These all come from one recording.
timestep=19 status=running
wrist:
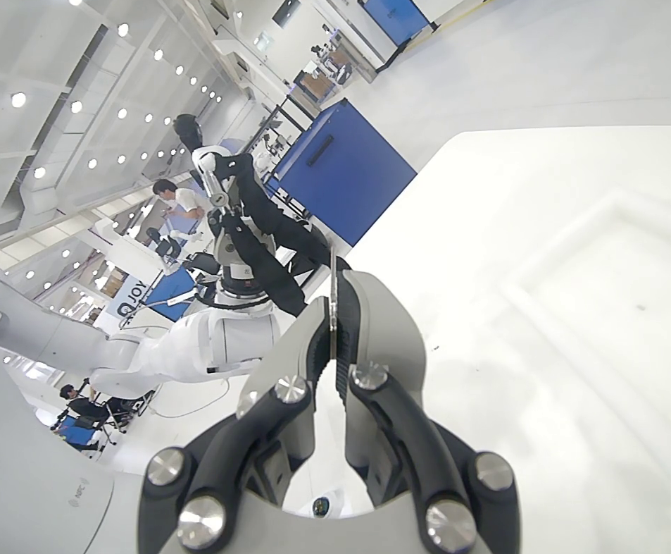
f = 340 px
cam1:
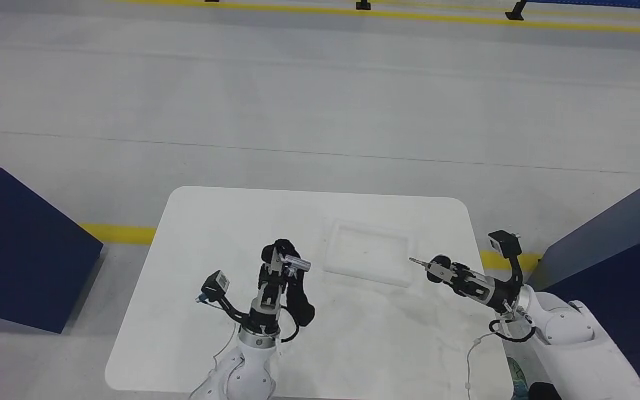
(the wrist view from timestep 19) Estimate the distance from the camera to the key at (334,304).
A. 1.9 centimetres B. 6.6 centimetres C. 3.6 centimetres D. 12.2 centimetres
D

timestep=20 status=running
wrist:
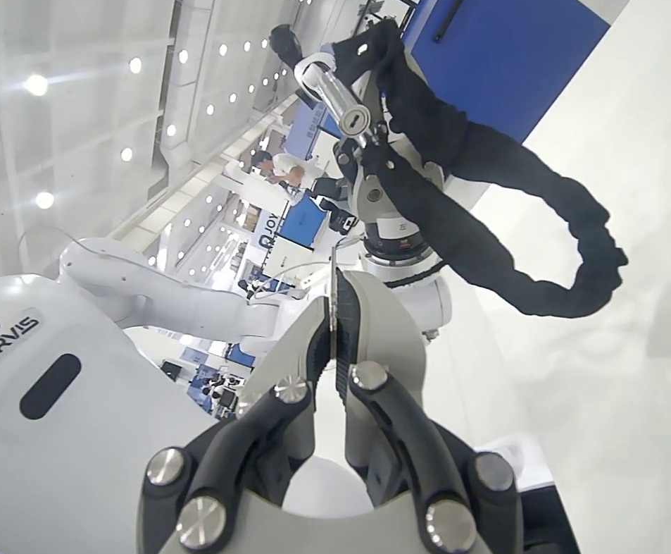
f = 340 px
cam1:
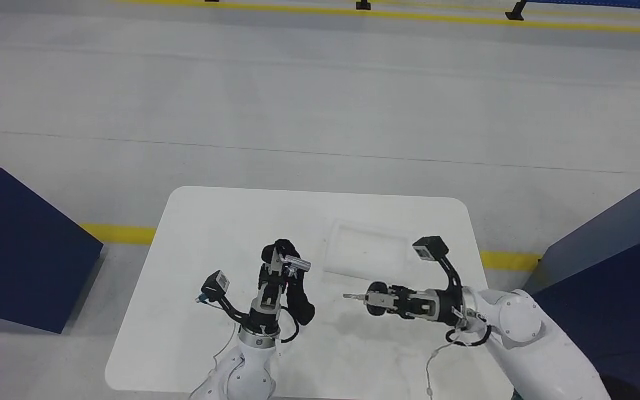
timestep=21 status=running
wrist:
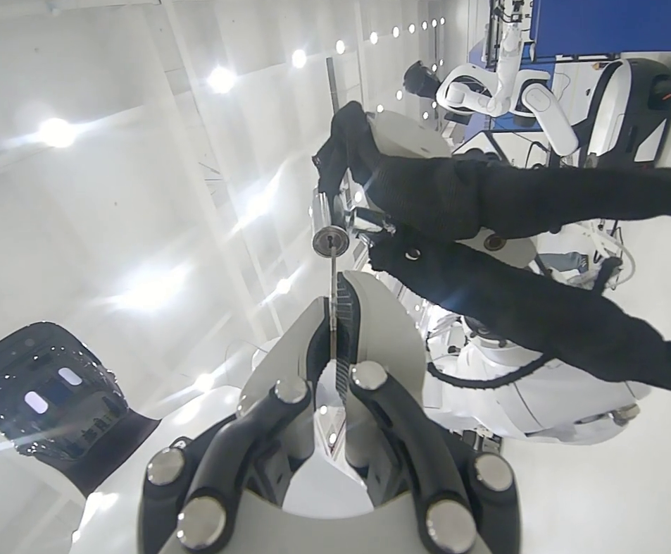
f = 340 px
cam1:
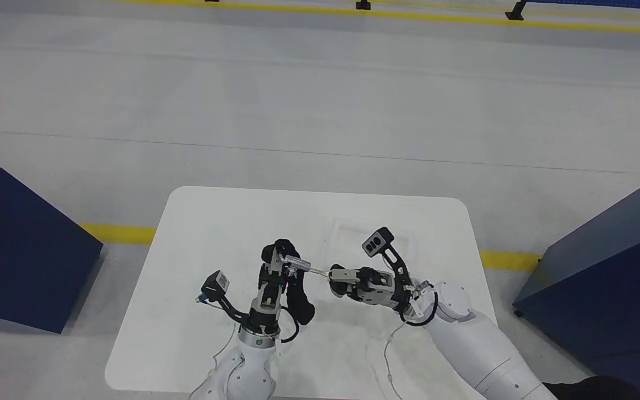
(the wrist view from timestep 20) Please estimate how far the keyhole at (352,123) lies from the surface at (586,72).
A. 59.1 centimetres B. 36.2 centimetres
A

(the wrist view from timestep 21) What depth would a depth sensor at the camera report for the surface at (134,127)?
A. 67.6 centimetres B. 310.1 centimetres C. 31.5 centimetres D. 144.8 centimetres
B

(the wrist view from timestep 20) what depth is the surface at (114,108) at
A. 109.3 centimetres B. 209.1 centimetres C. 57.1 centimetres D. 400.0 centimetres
D

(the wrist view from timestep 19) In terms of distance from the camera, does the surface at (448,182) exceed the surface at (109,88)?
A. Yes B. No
B

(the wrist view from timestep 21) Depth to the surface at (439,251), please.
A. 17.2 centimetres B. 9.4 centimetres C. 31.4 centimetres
A

